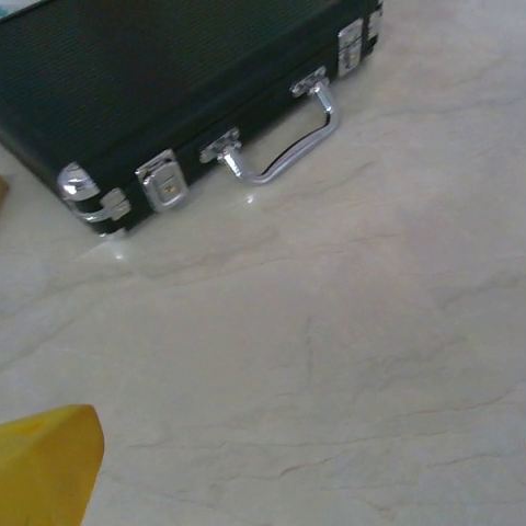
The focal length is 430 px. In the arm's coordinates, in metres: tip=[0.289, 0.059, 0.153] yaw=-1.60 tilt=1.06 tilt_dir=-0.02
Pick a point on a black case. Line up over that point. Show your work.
Black case: at (149, 88)
Going straight down, the gripper lands at: (316, 500)
Error right in the picture ≈ -0.109 m
Error up in the picture ≈ 0.235 m
Picture right, in the arm's axes = (cos(yaw), sin(yaw)) = (cos(-1.60), sin(-1.60)) = (-0.029, -1.000)
Picture up, in the arm's axes = (-sin(yaw), cos(yaw)) = (1.000, -0.029)
Move = error right × picture right + error up × picture up = -0.109 × (-0.029, -1.000) + 0.235 × (1.000, -0.029) = (0.238, 0.102) m
New position = tip + move = (0.289, 0.059) + (0.238, 0.102) = (0.527, 0.161) m
Distance to move = √(0.238² + 0.102²) = 0.259 m
Lined up to begin with (within 0.02 m)? 0.259 ≥ 0.02, so no
